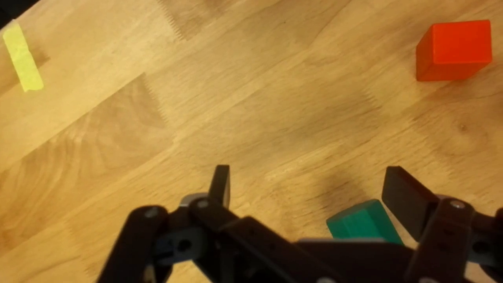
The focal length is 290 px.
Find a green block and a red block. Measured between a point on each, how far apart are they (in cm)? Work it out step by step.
Green block: pixel (365, 224), depth ≈ 17.5 cm
Red block: pixel (456, 49), depth ≈ 18.0 cm
Difference in the image plane ≈ 12.3 cm
Depth difference = 18.0 - 17.5 = 0.5 cm
Total distance = √(difference in the image plane² + depth difference²) = √(12.3² + 0.5²) = 12.3 cm
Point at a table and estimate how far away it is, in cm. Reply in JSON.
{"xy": [236, 110], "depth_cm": 24.4}
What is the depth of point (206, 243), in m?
0.116
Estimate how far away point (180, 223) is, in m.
0.111
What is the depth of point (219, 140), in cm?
24.4
